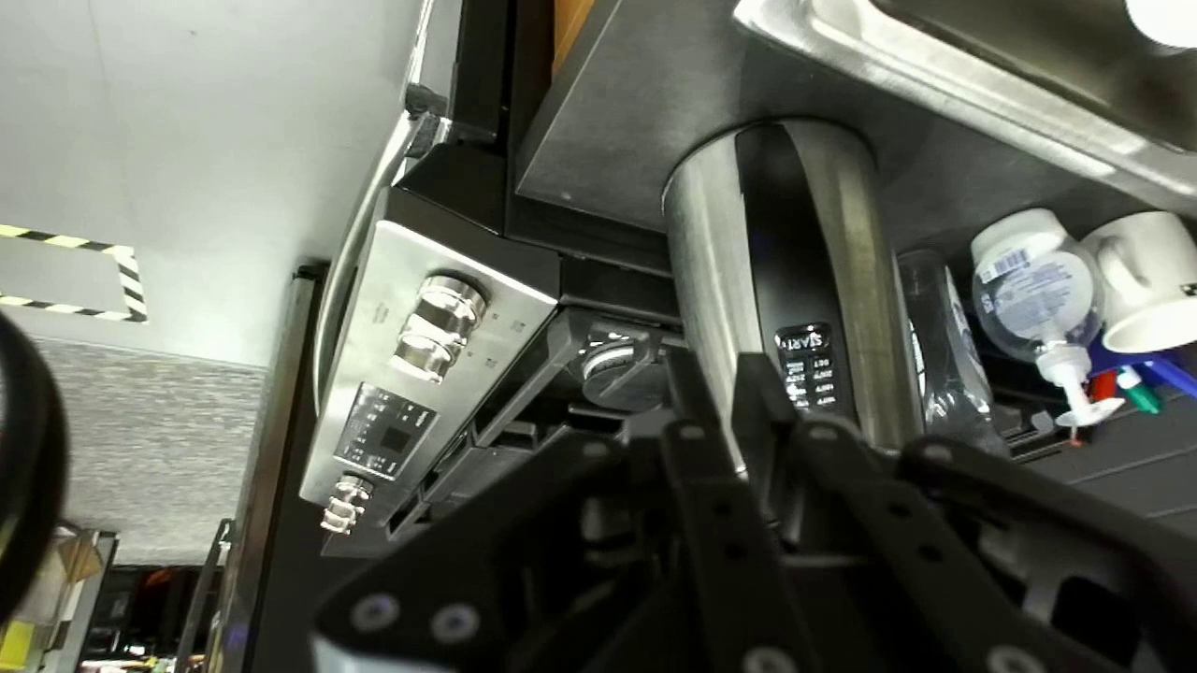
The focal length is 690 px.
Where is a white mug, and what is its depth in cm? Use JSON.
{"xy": [1145, 250], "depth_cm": 52.5}
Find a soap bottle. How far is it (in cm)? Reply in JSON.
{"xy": [1036, 281], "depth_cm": 51.8}
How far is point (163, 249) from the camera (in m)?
2.079
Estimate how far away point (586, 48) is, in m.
0.406
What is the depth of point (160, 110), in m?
1.589
